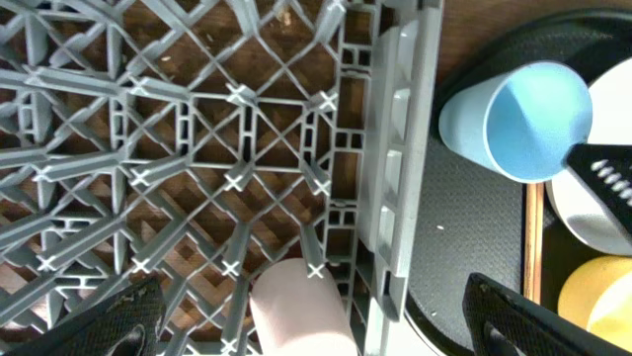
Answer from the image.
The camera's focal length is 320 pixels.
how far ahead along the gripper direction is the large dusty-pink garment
not in the image
